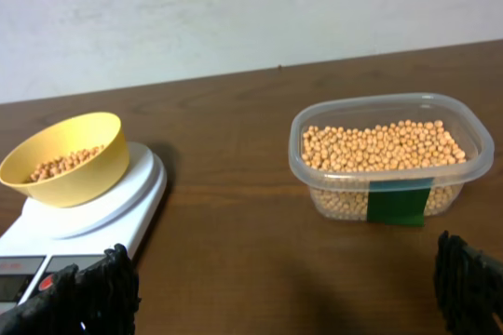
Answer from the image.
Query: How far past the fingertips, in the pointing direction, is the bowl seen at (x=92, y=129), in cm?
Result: 26.1 cm
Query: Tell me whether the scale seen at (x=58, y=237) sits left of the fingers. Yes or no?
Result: yes
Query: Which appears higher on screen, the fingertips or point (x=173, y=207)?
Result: point (x=173, y=207)
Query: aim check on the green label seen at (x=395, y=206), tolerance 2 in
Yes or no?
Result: no
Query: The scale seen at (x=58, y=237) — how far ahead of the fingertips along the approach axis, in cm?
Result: 16.1 cm
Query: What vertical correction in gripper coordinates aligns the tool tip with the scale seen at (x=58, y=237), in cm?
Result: down 11.2 cm
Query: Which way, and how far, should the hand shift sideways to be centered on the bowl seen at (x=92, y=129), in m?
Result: left 0.217 m
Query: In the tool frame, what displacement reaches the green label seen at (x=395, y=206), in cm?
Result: right 9.6 cm; down 6.2 cm; forward 14.2 cm
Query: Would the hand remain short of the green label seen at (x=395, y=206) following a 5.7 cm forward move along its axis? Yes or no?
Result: yes
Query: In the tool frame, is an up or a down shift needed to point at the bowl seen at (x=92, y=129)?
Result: down
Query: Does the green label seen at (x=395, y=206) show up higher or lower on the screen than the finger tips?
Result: higher
